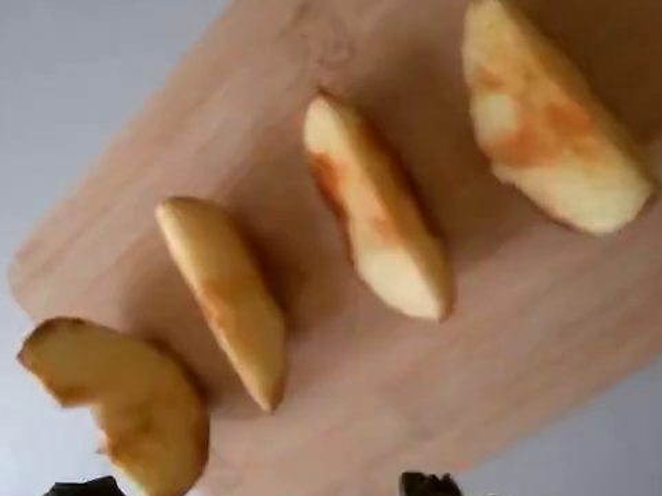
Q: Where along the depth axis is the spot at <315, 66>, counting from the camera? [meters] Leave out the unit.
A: 0.18
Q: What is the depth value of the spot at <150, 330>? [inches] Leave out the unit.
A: 8
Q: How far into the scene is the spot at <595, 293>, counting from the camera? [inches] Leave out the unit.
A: 7
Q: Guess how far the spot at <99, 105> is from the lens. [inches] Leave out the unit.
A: 8
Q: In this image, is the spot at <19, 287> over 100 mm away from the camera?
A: yes
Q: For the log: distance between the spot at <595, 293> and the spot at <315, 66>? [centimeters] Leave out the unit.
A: 13
